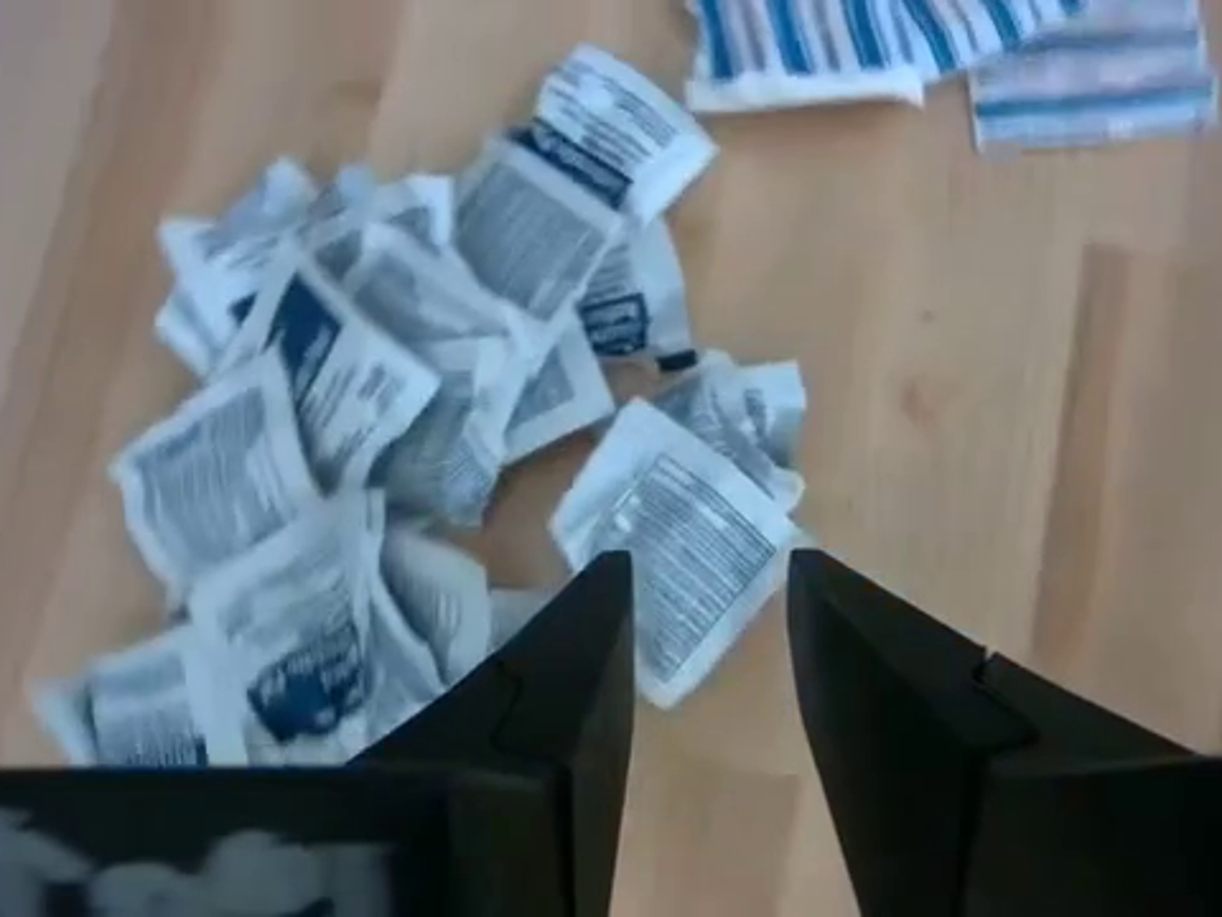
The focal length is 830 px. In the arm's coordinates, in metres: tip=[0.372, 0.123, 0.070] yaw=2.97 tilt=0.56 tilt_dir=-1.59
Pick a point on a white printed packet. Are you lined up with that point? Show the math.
White printed packet: pixel (663, 500)
Spot straight below the gripper: (731, 607)
Error right in the image ≈ -0.013 m
Error up in the image ≈ 0.022 m
Image right, in the arm's axes = (cos(yaw), sin(yaw)) = (cos(2.97), sin(2.97)) = (-0.985, 0.171)
Image up, in the arm's axes = (-sin(yaw), cos(yaw)) = (-0.171, -0.985)
Move = error right × image right + error up × image up = -0.013 × (-0.985, 0.171) + 0.022 × (-0.171, -0.985) = (0.009, -0.024) m
Goal = tip + move = (0.372, 0.123) + (0.009, -0.024) = (0.381, 0.099) m
Distance to move = √(0.009² + (-0.024)²) = 0.026 m
Lined up (within 0.02 m)? 0.026 ≥ 0.02, so no
